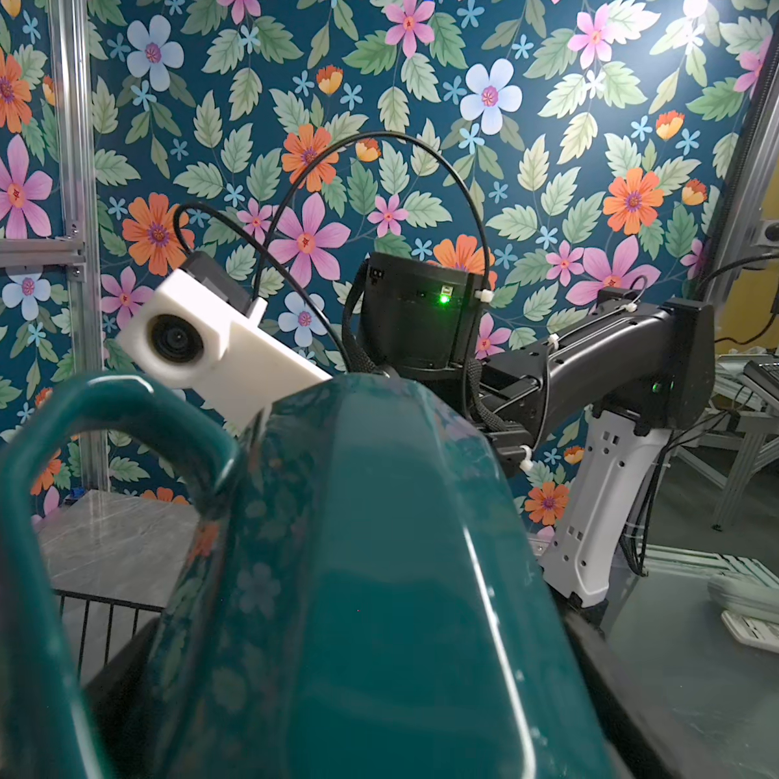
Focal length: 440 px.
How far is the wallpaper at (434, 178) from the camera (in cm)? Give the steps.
Real size ≈ 97.3 cm
Edges: (97, 178), (721, 178)
Size in pixels = 721 − 97 = 624 px
Distance = focal length × real size / size in pixels = 440 × 97.3 / 624 = 68.6 cm
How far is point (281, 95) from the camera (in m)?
0.65
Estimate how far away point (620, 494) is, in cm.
42.5
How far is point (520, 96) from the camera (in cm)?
63.9
